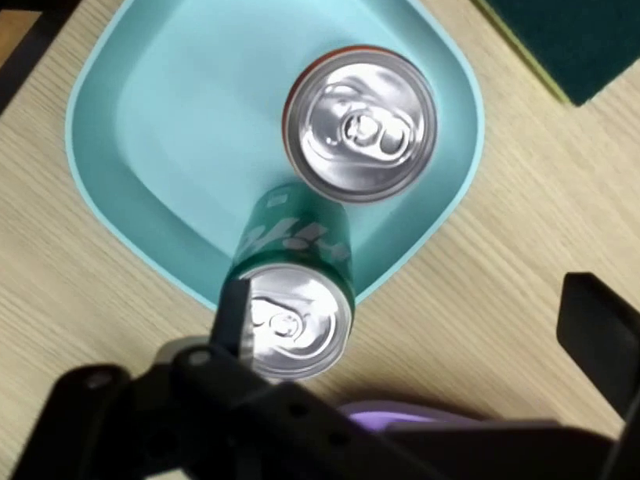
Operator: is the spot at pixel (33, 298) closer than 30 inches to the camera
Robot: yes
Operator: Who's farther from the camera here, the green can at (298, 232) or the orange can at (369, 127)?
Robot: the green can
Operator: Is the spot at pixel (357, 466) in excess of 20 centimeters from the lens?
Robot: no
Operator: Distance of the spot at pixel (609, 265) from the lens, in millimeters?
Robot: 337 millimeters
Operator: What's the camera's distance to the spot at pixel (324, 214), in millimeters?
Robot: 271 millimeters
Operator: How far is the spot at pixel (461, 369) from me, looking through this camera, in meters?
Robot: 0.362 meters
